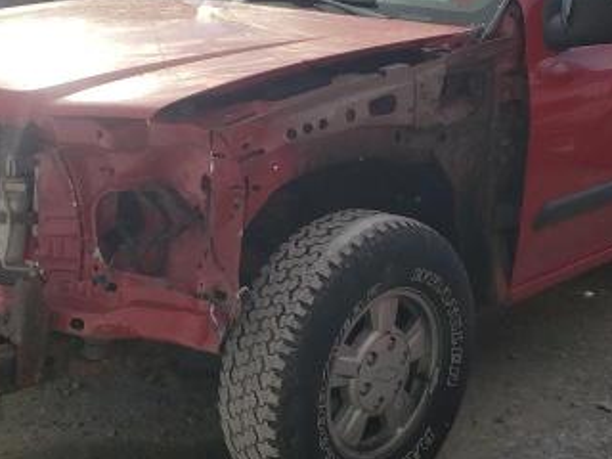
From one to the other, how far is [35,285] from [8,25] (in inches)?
43.2

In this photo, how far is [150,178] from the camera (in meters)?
2.41

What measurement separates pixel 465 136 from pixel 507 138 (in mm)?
174

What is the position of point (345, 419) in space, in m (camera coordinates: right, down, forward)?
(0.10, 0.49, 2.70)

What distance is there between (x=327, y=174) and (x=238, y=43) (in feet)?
1.41

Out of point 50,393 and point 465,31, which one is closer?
point 465,31

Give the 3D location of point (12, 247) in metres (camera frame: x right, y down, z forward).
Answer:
(-0.70, 0.04, 2.50)

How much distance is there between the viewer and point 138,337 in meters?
2.51

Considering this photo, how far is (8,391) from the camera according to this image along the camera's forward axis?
2.53m

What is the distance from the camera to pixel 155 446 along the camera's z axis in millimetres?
3177

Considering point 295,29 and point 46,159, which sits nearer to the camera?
point 46,159

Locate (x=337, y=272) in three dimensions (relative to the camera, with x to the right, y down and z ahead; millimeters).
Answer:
(76, 102, 2476)

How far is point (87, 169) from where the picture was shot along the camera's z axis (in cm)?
246

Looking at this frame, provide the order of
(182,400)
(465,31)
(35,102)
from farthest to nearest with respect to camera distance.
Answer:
(182,400) > (465,31) > (35,102)

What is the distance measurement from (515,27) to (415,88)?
469 mm

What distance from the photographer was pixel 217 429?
3.29m

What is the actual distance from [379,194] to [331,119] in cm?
52

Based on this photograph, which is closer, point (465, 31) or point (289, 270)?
point (289, 270)

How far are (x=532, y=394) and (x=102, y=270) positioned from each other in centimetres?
173

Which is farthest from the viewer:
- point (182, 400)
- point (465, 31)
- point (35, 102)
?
point (182, 400)

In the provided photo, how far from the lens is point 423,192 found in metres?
3.04

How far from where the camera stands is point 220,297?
238 centimetres

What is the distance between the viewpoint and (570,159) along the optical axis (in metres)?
3.24
